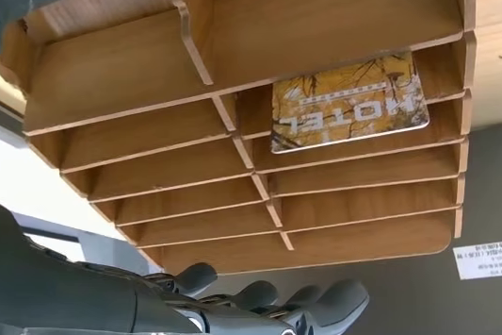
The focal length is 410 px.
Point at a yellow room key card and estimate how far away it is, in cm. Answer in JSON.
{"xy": [355, 102], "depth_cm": 14.1}
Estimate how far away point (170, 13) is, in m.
0.186
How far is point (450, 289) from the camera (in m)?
0.313
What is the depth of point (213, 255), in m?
0.272
